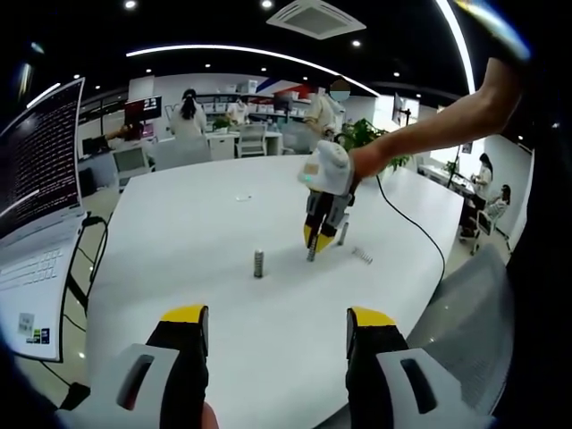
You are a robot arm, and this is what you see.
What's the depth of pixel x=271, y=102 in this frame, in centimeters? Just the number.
503

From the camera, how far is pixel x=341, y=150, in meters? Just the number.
0.24

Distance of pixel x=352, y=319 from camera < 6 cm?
no

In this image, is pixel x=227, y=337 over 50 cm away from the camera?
no

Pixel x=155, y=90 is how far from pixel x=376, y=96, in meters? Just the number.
7.03

